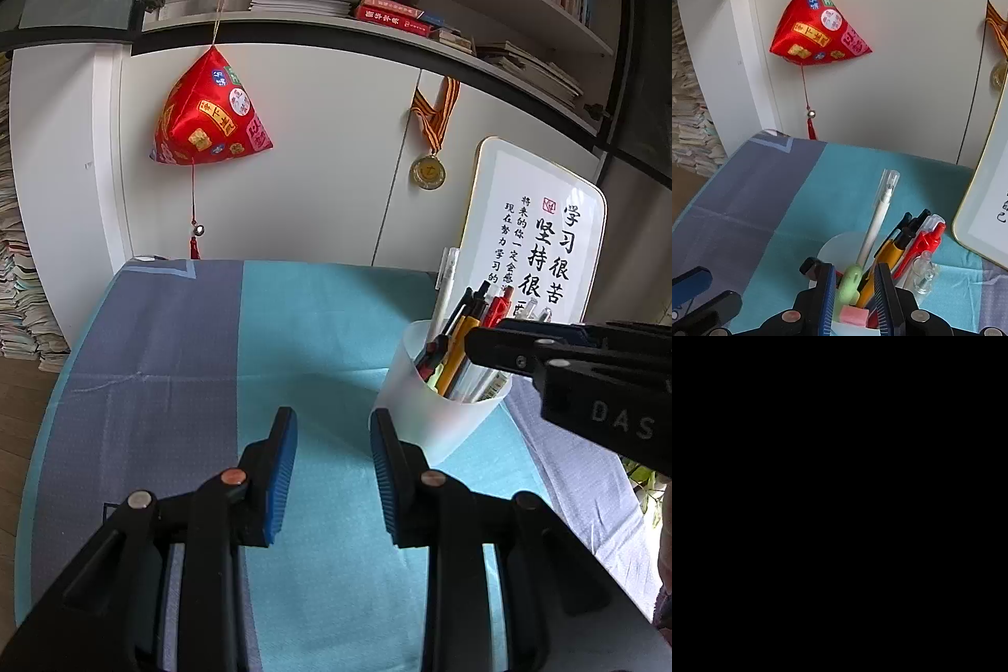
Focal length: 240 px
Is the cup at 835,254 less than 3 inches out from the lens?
No.
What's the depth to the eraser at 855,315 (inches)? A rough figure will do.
5 inches.
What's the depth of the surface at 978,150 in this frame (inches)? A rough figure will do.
20 inches.
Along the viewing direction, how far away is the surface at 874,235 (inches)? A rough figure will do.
6 inches.
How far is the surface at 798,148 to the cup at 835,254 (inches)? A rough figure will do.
11 inches.
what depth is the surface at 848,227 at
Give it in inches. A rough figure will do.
11 inches.
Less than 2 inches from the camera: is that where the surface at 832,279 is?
No.
